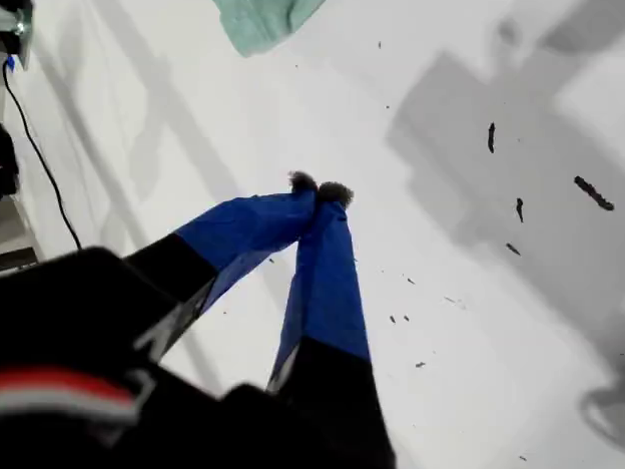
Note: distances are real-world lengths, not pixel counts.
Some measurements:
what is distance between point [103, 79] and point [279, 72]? 24.0 centimeters
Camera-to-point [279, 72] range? 25.2 centimeters
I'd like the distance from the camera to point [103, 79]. 42.2 centimeters
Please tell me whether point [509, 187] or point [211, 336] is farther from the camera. point [211, 336]
